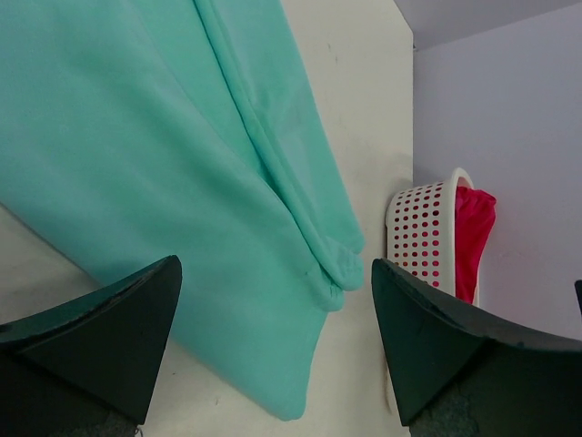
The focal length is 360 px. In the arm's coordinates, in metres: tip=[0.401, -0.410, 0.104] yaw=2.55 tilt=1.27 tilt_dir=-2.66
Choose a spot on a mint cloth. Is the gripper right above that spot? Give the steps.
Mint cloth: pixel (182, 182)
Going straight down, the gripper lands at: (158, 262)
Gap right in the image ≈ 0.012 m
Gap up in the image ≈ 0.047 m
Image right, in the arm's axes = (cos(yaw), sin(yaw)) = (cos(2.55), sin(2.55)) = (-0.830, 0.558)
Image up, in the arm's axes = (-sin(yaw), cos(yaw)) = (-0.558, -0.830)
Move = gap right × image right + gap up × image up = 0.012 × (-0.830, 0.558) + 0.047 × (-0.558, -0.830) = (-0.036, -0.032) m
New position = tip + move = (0.401, -0.410) + (-0.036, -0.032) = (0.365, -0.442) m
Length of the move = √((-0.036)² + (-0.032)²) = 0.048 m
Lined up (within 0.02 m)? 0.048 ≥ 0.02, so no
